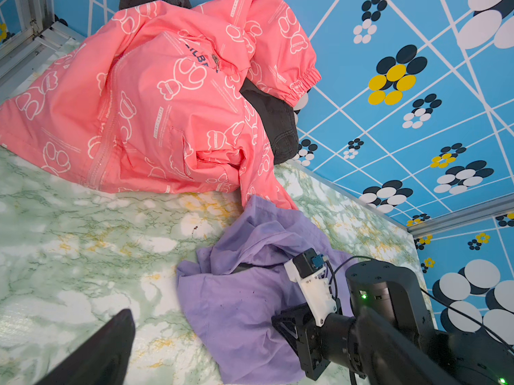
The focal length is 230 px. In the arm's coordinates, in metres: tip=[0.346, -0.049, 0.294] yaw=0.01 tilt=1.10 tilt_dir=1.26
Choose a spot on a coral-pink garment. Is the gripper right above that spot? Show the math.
Coral-pink garment: pixel (158, 105)
Spot straight below the gripper: (128, 335)
Gap right in the picture ≈ -0.042 m, after correcting for the viewing angle (in raw pixels, the point is right of the landing spot)
Gap up in the picture ≈ 0.232 m
Picture right, in the arm's axes = (cos(yaw), sin(yaw)) = (cos(0.01), sin(0.01)) = (1.000, 0.010)
Picture up, in the arm's axes = (-sin(yaw), cos(yaw)) = (-0.010, 1.000)
Move = gap right * picture right + gap up * picture up = -0.042 * (1.000, 0.010) + 0.232 * (-0.010, 1.000) = (-0.044, 0.232) m
New position = tip + move = (0.346, -0.049) + (-0.044, 0.232) = (0.302, 0.183) m
Distance to move = sqrt((-0.044)^2 + 0.232^2) = 0.236 m
Lined up (within 0.02 m)? 0.236 >= 0.02, so no
